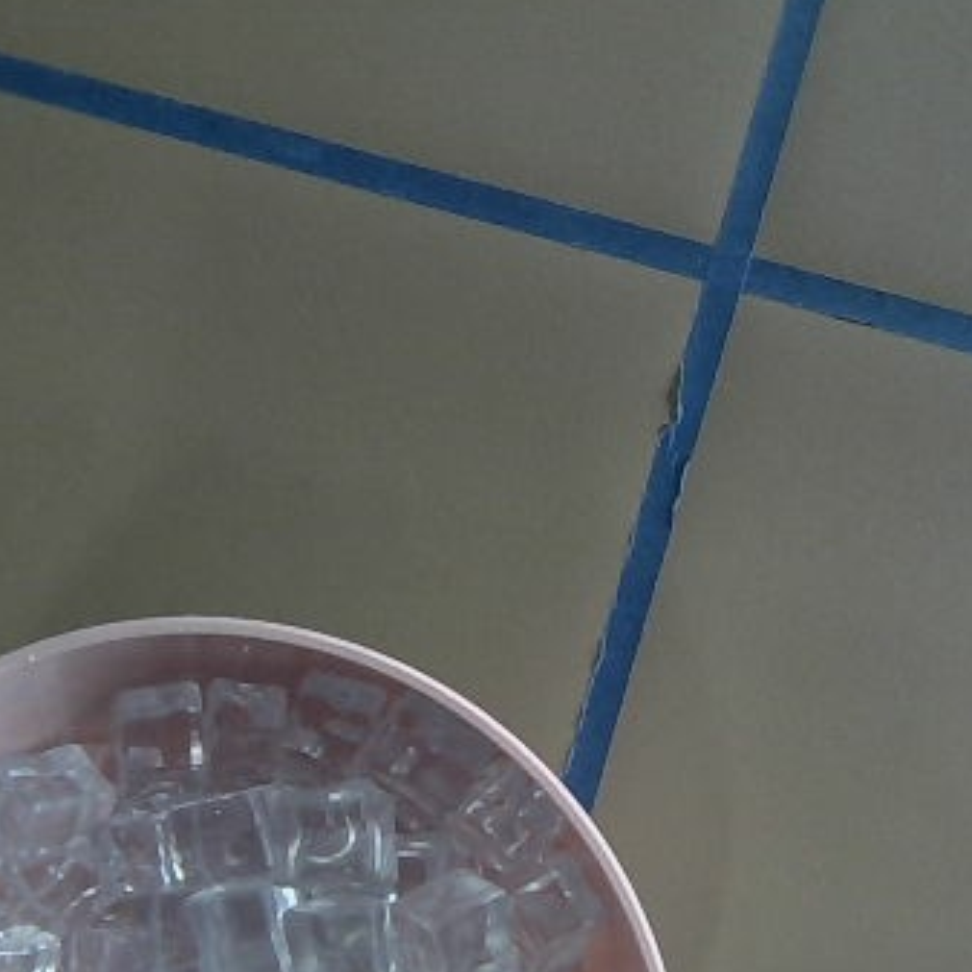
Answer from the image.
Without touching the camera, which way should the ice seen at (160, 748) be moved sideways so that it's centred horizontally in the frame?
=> right
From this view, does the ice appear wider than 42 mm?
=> no
